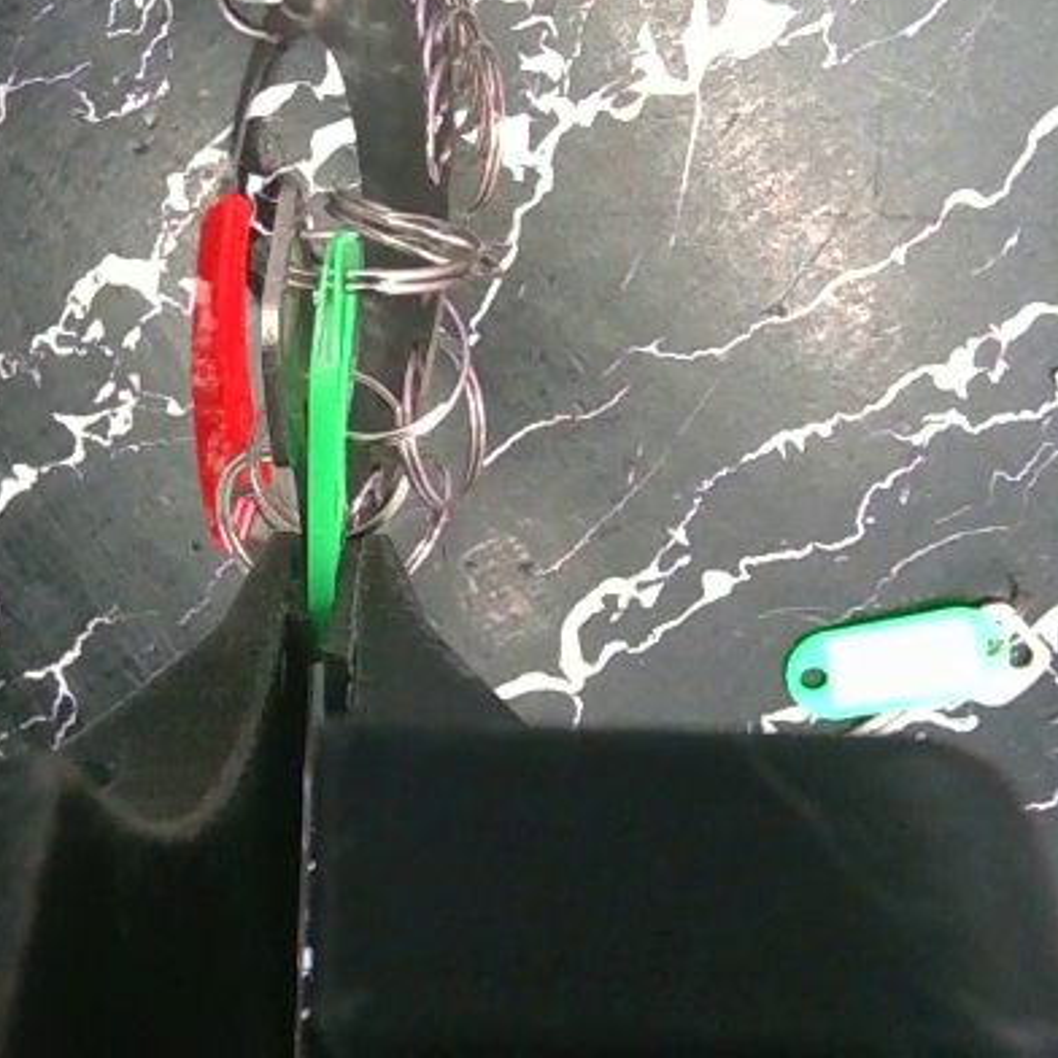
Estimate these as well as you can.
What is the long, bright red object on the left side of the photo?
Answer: It looks like a red plastic key tag seen from its edge.
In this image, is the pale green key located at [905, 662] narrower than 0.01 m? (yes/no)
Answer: No
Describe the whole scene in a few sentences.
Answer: A black gripper reaches in from the bottom of the photo towards a cluster of colored tags and metal rings around a dark upright bar. Another tag lies apart from them on the right. The surface behind everything is dark with white marble-like veins.
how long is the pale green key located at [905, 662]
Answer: It measures roughly 0.055 m.
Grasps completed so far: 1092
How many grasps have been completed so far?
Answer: So far, 1092 grasps have been completed.
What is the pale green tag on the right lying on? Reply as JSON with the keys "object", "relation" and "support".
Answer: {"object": "pale green tag", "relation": "on", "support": "dark surface with white marble-like veins"}
